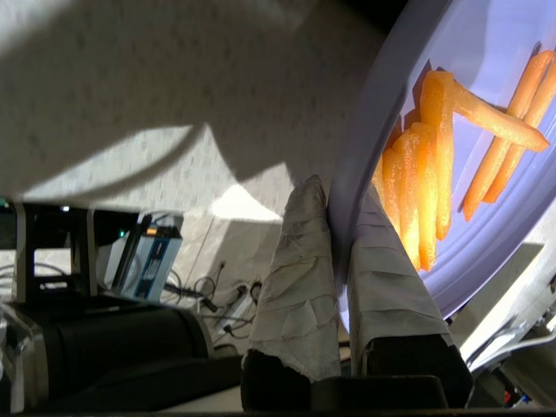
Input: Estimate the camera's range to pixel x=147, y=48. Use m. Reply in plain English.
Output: Roughly 0.118 m from the viewpoint.
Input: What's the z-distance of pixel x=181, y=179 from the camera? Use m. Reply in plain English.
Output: I'd estimate 0.150 m.
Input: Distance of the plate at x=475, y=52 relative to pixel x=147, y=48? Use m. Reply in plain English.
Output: ~0.123 m
